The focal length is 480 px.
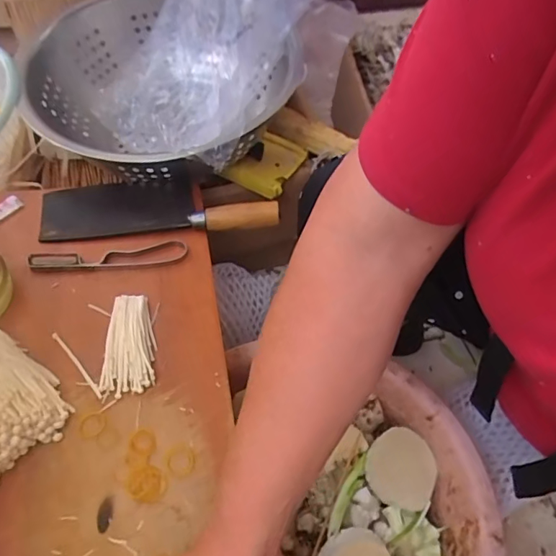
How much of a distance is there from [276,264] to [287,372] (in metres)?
0.601

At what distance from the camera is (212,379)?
462mm

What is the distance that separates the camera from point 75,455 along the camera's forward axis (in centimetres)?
41.1

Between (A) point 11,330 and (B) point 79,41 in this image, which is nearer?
(A) point 11,330

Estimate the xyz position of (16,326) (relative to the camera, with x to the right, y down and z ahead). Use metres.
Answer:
(-0.258, 0.048, 0.473)

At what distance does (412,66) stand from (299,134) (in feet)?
1.616

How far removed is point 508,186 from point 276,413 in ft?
0.591

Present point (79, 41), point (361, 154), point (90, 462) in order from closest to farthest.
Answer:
1. point (361, 154)
2. point (90, 462)
3. point (79, 41)

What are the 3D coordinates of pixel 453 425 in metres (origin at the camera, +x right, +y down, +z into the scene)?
(0.201, 0.169, 0.550)

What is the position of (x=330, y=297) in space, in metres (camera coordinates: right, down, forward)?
(0.031, 0.011, 0.284)

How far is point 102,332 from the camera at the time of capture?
18.75 inches

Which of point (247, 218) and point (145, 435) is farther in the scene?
point (247, 218)

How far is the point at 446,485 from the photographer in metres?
0.560

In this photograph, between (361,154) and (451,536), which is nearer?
(361,154)

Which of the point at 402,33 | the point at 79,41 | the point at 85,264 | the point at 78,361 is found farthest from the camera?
the point at 402,33

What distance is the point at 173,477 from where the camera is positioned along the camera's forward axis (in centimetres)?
40.6

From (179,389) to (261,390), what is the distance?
6.86 inches

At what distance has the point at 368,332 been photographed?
0.292 metres

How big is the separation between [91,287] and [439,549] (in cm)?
47.2

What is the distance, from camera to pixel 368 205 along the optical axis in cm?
27.8

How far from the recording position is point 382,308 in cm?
29.3

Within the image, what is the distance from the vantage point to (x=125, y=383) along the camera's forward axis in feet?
1.455

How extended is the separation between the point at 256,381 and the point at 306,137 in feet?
1.644
